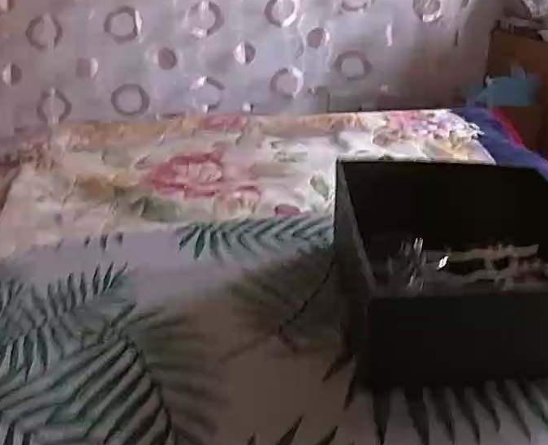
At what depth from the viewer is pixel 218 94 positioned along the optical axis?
6.737ft

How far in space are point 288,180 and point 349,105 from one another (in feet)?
3.98

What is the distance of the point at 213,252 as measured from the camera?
0.31 meters

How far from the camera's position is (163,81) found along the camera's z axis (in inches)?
78.03

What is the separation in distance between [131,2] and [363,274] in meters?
1.95

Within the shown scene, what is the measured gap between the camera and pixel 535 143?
1805 mm

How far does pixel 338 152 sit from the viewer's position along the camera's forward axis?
3.987ft

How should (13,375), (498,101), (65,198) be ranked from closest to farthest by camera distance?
1. (13,375)
2. (65,198)
3. (498,101)

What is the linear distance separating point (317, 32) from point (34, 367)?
197.8 cm

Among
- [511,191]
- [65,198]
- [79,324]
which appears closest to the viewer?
[79,324]

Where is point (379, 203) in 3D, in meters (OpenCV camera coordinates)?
(0.061, -0.012, 0.290)

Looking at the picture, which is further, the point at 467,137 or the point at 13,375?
the point at 467,137

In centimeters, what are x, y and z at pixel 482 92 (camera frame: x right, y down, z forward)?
(76.6, -52.5, 175.5)

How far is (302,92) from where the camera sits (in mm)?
2107

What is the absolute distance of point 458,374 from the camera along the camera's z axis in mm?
201

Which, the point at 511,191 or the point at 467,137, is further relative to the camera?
the point at 467,137

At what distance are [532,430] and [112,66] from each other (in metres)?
2.04

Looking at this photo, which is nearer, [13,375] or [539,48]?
[13,375]

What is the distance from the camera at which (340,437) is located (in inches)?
7.35

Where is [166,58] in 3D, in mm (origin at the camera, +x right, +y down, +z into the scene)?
(-451, -674, 1937)

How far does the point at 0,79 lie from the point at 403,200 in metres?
2.06

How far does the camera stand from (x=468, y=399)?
19.9cm

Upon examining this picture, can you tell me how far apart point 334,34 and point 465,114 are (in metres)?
0.78
